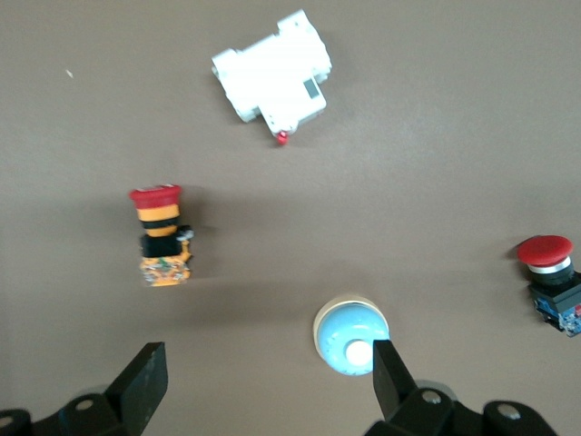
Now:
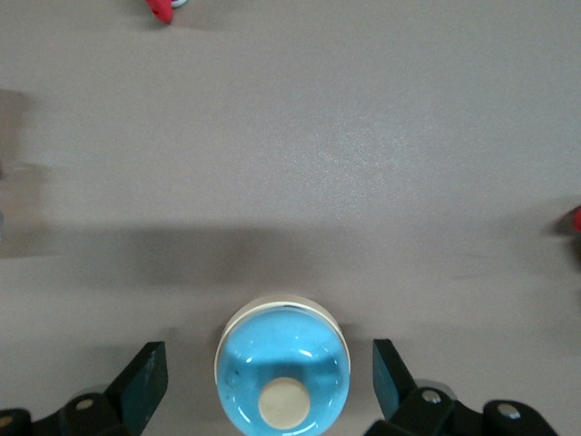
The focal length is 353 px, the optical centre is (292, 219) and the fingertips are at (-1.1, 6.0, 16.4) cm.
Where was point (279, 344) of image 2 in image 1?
[353, 323]
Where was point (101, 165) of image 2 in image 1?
[248, 226]
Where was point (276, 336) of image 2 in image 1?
[350, 319]
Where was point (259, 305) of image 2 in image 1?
[339, 302]
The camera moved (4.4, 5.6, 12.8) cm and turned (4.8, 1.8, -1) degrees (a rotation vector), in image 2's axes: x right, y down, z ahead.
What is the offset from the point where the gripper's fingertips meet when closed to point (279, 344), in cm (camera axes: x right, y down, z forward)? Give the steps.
Match in image 1: (353, 323)
Lens distortion: small
Corrected for the turn = (353, 323) rotated by (-4.8, -1.8, 1) degrees = (341, 356)
Parallax in x = 341 - 279 = 62 px
Pixels from centre = 341 - 292 = 49 px
Depth = (focal length * move right - pixels from centre * move ahead) / parallax = (353 * 4.4 - 49 * 12.8) / 62 = (1553.2 - 627.2) / 62 = 926 / 62 = 14.9 cm
Right of the camera = (x - centre x) * depth / focal length = (279 - 292) * 14.9 / 353 = -0.5 cm
Down from the camera = (y - centre y) * depth / focal length = (344 - 219) * 14.9 / 353 = 5.3 cm
Offset = (right, down, depth) - fingertips = (-0.5, 5.3, 14.9) - (-1.1, 6.0, 16.4) = (0.6, -0.7, -1.5) cm
Between the fingers? yes
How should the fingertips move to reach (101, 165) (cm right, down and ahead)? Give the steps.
Match in image 1: (248, 226)
Lens distortion: small
Corrected for the turn = (248, 226) rotated by (-4.8, -1.8, 1) degrees = (236, 255)
Parallax in x = 236 - 101 = 135 px
Pixels from centre = 236 - 292 = -56 px
Depth = (focal length * move right - pixels from centre * move ahead) / parallax = (353 * 4.4 - (-56) * 12.8) / 135 = (1553.2 - (-716.8)) / 135 = 2270 / 135 = 16.8 cm
Right of the camera = (x - centre x) * depth / focal length = (101 - 292) * 16.8 / 353 = -9.1 cm
Down from the camera = (y - centre y) * depth / focal length = (165 - 219) * 16.8 / 353 = -2.6 cm
Offset = (right, down, depth) - fingertips = (-9.1, -2.6, 16.8) - (-1.1, 6.0, 16.4) = (-8.0, -8.6, 0.4) cm
Between the fingers? no
